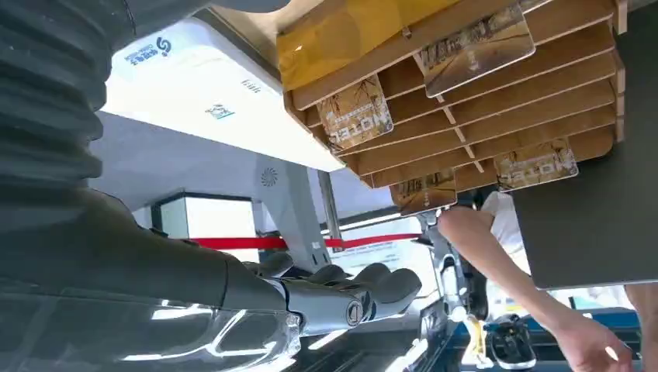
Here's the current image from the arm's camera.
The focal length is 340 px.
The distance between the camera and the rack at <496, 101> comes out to 0.244 meters.
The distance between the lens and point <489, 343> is 1.959 meters.
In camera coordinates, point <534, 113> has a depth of 0.250 meters.
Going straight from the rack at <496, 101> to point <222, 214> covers 3.642 meters.
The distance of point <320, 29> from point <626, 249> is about 0.278 meters.
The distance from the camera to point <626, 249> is 0.245 meters.
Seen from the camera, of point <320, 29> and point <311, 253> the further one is point <311, 253>.
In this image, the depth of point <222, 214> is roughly 3.636 meters.
